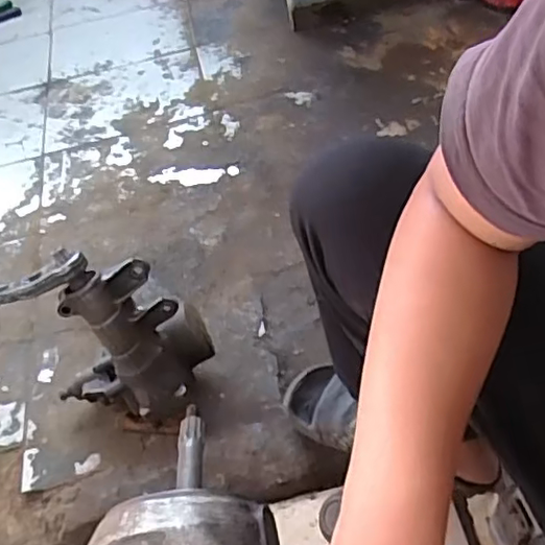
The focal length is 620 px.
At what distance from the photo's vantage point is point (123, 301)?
0.871 m

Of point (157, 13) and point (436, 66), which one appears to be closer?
point (436, 66)

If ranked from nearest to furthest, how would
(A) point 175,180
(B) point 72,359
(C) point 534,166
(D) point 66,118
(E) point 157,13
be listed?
(C) point 534,166, (B) point 72,359, (A) point 175,180, (D) point 66,118, (E) point 157,13

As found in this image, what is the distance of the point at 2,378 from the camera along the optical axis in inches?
42.20

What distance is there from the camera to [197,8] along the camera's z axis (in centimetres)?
167.7

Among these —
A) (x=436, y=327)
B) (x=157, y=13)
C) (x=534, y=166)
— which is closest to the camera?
(x=534, y=166)

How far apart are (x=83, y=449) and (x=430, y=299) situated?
2.382 feet

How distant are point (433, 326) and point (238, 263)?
755 millimetres

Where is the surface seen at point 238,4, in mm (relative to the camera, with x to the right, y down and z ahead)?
(-96, -763, 1691)

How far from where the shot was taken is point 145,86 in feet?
4.940

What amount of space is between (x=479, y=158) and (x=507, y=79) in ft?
0.149

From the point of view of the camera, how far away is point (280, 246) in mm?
1140

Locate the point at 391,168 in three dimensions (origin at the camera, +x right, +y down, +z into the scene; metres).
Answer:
(0.097, -0.086, 0.499)

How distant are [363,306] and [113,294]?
43.8 cm

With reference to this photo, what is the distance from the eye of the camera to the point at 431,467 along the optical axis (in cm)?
39.4

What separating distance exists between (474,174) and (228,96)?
1.171m

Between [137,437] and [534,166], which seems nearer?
[534,166]

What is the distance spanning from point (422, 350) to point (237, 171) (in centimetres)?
92.7

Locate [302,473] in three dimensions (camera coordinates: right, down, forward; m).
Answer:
(0.043, 0.275, 0.911)

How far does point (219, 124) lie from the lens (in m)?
1.383

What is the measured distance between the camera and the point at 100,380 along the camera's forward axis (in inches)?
37.47

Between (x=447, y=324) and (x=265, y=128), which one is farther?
(x=265, y=128)

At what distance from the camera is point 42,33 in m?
1.694
